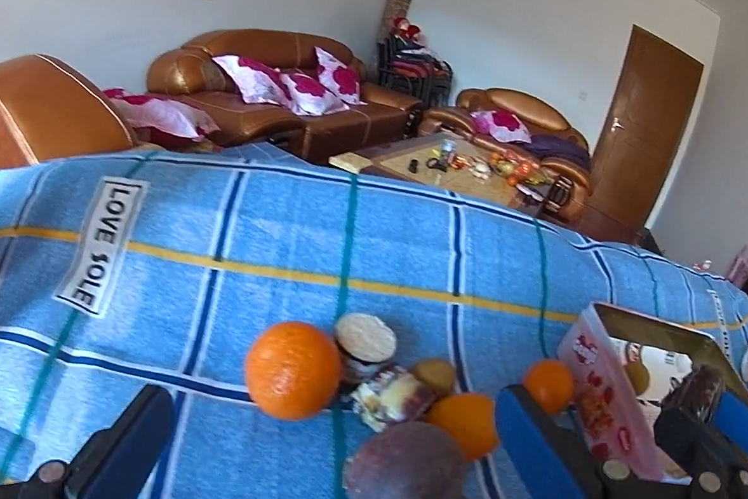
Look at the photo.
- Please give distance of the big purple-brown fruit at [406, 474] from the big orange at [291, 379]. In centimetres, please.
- 6.5 cm.
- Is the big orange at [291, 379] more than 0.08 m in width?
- No.
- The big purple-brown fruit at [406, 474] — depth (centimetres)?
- 12.5 cm.
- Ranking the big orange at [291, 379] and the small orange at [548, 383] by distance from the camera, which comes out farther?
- The small orange.
